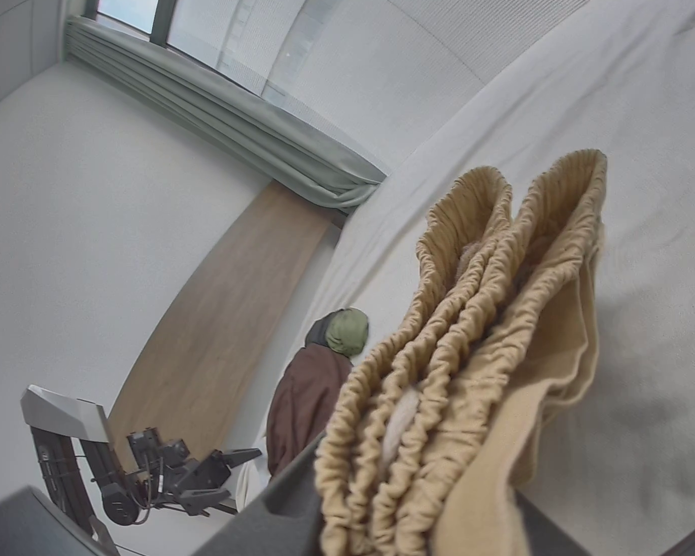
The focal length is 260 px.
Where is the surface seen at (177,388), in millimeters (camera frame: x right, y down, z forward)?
(-596, 366, 786)

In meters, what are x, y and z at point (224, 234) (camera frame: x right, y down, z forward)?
(-0.550, -0.190, 1.121)

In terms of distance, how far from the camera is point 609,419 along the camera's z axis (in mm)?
105

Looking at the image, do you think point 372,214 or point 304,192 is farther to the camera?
point 304,192

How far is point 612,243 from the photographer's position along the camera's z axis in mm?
157

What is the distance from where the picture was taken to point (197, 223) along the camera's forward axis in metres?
1.11

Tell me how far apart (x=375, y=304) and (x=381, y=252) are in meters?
0.14

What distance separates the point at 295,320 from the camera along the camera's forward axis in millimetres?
1124

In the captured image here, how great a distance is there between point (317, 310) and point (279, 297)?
254mm

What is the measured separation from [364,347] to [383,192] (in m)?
0.79

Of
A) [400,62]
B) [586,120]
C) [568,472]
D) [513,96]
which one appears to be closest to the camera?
[568,472]

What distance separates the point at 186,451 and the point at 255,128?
1325 millimetres

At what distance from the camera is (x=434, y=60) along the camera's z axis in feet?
2.81

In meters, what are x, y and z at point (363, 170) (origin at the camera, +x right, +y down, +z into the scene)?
(0.074, -0.549, 1.281)

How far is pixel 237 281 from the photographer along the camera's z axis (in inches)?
41.53

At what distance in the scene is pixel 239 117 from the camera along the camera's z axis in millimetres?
1148

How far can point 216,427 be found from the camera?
779mm

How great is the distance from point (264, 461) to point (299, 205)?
117.0cm

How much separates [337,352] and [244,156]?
3.908 ft

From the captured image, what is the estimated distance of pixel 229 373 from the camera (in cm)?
88.5

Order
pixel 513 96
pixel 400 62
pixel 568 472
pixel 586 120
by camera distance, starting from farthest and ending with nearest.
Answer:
pixel 400 62
pixel 513 96
pixel 586 120
pixel 568 472

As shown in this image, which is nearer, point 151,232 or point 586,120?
point 586,120
